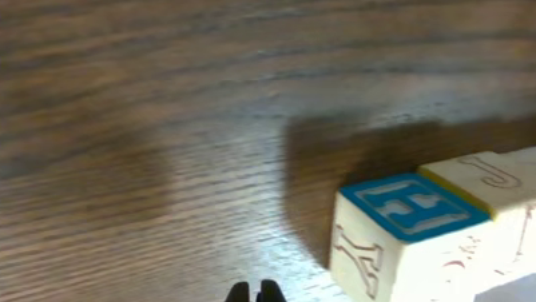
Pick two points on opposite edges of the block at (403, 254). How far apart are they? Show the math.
Physical span ≈ 4.1 cm
Edge pixels: (332, 246), (483, 265)
Span in pixels = √((483 − 332)² + (265 − 246)²) = 152 px
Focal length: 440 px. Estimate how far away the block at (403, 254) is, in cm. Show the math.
Depth = focal length × physical span ÷ span in pixels = 440 × 4.1 ÷ 152 = 11.9 cm
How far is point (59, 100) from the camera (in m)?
0.088
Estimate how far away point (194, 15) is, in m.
0.093
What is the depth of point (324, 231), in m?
0.132
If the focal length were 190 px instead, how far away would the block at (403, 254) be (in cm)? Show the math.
Depth = focal length × physical span ÷ span in pixels = 190 × 4.1 ÷ 152 = 5.1 cm
